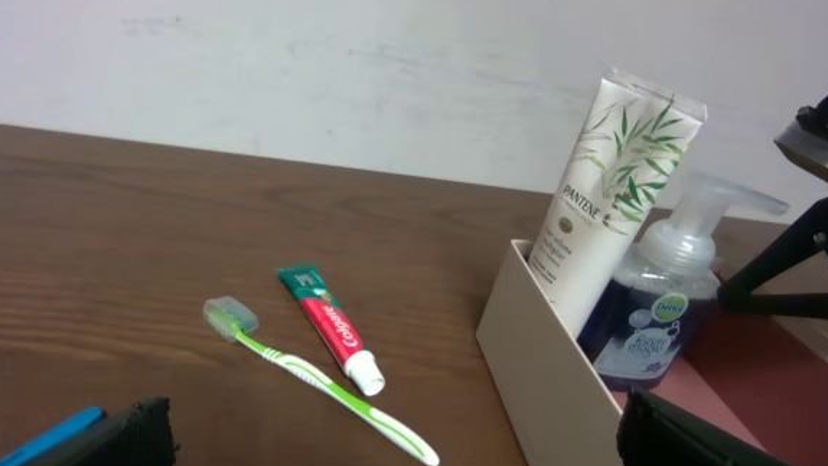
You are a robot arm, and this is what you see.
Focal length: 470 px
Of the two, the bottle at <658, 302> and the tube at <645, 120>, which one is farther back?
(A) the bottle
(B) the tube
A
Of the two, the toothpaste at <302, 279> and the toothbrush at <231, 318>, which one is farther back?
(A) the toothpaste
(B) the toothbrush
A
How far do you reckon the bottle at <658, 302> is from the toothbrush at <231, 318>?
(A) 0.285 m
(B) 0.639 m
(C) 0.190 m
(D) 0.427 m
A
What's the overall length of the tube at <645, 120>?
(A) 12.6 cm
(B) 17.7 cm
A
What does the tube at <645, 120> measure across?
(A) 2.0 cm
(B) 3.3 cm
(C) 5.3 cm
C
